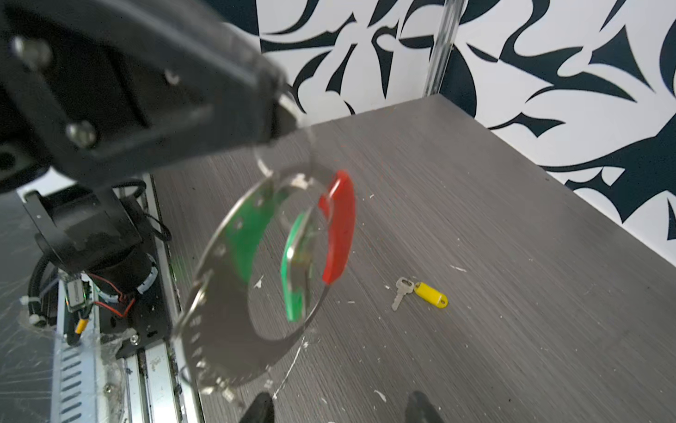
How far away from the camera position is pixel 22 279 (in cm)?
40.4

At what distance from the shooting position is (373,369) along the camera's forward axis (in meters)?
0.356

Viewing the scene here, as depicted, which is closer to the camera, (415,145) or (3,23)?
(3,23)

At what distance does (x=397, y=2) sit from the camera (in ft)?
2.338

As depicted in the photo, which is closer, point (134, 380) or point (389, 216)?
point (134, 380)

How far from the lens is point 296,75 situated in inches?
27.66

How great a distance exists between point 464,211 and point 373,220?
0.554 ft

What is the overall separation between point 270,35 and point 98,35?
629 mm

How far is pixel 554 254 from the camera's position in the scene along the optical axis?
0.496 metres

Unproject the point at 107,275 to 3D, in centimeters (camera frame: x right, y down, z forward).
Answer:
(-25.9, 6.8, 35.1)

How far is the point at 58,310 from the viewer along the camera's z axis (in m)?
0.375

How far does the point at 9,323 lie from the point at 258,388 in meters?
0.307

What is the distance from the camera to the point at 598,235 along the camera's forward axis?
533 millimetres

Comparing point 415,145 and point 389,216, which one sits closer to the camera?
point 389,216

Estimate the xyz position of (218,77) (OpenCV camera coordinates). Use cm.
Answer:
(-2.7, -2.8, 7.1)

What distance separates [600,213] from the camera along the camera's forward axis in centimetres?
57.3

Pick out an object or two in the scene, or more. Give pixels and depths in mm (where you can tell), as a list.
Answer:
- curved red sleeve [341, 226]
- green tag [295, 276]
- yellow tag [431, 295]: 424 mm
- keyring [217, 328]

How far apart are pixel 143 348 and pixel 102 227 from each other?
14.1 centimetres
